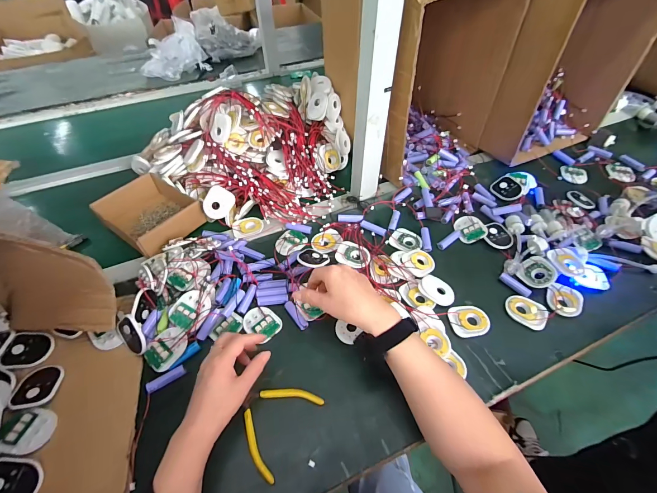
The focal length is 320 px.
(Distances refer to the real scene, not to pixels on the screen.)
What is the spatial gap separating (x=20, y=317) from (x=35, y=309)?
0.027 metres

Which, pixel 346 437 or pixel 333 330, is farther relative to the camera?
pixel 333 330

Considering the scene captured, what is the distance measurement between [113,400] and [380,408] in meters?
0.348

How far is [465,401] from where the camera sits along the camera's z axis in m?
0.352

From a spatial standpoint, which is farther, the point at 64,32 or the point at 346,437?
the point at 64,32

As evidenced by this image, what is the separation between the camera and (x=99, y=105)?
3.089ft

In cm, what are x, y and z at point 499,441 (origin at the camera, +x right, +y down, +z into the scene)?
(18.4, 21.0, 33.9)

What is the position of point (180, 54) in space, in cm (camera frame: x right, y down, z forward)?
(-49.0, -63.4, 104.3)

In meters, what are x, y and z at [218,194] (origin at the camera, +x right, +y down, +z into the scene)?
(-0.201, -0.096, 0.579)

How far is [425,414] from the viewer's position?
0.362m

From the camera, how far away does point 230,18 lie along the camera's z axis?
191.8 centimetres

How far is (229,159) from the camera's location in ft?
2.019

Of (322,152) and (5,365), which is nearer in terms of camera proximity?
(5,365)

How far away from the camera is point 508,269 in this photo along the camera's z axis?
0.529 meters

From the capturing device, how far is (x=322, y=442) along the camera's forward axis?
0.385 metres

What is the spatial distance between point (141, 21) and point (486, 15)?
2.230m

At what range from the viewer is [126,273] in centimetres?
55.5

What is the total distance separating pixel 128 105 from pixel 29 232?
0.601 metres

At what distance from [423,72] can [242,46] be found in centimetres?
68.1

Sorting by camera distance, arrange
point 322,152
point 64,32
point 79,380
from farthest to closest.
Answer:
point 64,32 → point 322,152 → point 79,380

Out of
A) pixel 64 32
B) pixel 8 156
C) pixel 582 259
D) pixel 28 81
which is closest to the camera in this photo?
pixel 582 259

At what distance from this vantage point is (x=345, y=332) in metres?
0.466
